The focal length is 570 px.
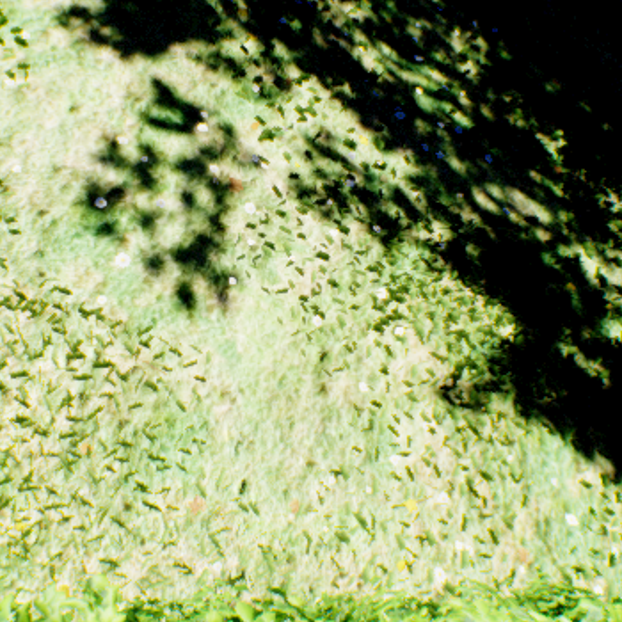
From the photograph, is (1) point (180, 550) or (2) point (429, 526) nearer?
(1) point (180, 550)

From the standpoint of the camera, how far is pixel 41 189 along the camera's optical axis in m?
3.70

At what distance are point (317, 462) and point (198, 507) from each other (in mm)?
826

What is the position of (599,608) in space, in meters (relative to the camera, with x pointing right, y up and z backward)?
(1.06, -1.10, -2.42)

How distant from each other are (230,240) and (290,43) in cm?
239

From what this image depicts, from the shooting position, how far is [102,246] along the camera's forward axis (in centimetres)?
373

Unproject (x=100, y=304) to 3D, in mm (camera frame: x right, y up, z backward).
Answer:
(-1379, 44, -3584)

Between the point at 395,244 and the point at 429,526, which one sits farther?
the point at 395,244

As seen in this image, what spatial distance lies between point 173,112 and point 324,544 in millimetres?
3326

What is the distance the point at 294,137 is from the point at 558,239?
2.70 metres

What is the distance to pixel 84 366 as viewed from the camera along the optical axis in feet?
11.2

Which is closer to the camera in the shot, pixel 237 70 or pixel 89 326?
pixel 89 326

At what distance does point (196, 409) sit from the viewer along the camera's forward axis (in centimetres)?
361

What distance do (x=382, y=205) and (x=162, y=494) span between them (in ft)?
9.64

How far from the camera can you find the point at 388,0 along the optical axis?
620 cm

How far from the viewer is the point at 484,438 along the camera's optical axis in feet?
14.5

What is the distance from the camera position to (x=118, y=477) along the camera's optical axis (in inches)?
129

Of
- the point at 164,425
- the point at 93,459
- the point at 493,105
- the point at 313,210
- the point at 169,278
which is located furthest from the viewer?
the point at 493,105

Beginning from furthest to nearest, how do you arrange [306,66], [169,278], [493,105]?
[493,105]
[306,66]
[169,278]

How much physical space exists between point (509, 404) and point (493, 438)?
1.11 feet

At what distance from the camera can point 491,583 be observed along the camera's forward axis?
401 cm

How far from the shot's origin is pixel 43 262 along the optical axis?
11.6 feet

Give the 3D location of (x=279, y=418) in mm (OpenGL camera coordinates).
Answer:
(-222, -688, -3822)
